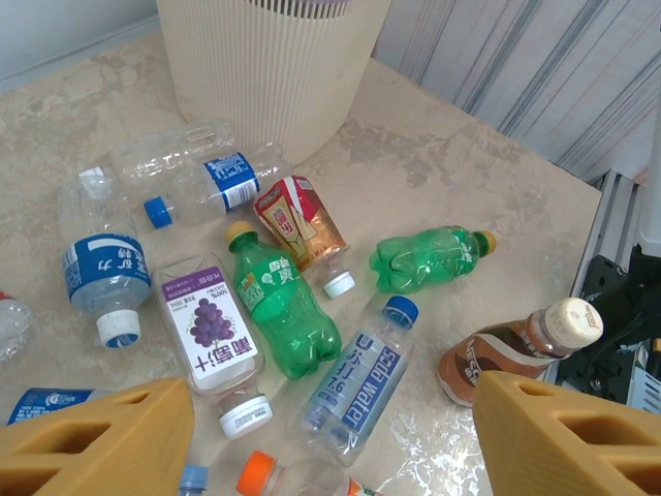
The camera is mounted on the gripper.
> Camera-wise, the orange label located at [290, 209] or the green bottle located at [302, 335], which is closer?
green bottle
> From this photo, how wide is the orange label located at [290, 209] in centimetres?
5.7
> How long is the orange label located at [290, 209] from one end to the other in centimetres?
8.7
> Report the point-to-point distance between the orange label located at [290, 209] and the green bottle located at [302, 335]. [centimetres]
12.6
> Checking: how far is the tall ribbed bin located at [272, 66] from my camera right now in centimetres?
37.2
